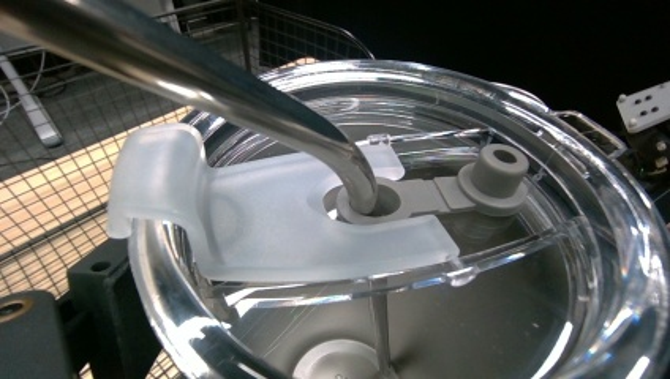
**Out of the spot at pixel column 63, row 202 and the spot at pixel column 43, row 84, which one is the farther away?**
the spot at pixel column 43, row 84

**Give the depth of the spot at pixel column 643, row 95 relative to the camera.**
I'd estimate 0.294 metres.

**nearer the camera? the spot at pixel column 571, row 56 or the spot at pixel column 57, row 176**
It's the spot at pixel column 57, row 176.

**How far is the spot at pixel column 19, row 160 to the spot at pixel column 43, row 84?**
Estimated: 0.667 metres.

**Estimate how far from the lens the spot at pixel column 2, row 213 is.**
0.348 metres from the camera.

